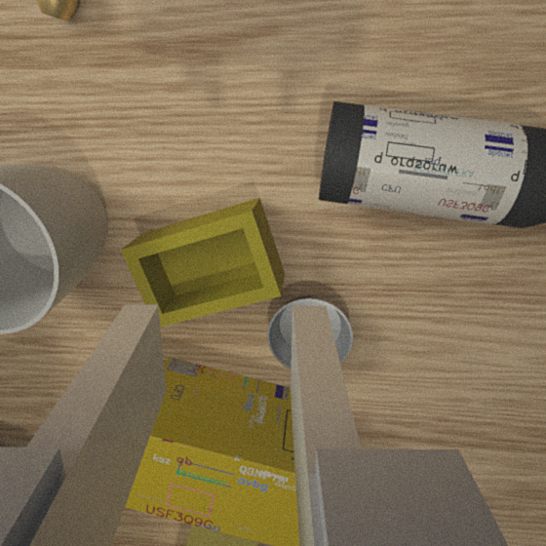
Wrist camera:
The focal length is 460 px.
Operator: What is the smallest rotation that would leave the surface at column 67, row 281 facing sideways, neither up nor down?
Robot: approximately 3 degrees
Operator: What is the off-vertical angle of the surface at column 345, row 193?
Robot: approximately 48 degrees
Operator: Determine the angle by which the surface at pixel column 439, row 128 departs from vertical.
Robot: approximately 39 degrees
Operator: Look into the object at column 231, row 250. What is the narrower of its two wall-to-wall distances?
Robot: approximately 36 mm
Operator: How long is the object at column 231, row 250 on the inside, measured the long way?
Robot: approximately 64 mm
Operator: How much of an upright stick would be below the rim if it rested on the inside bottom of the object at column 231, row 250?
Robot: approximately 27 mm
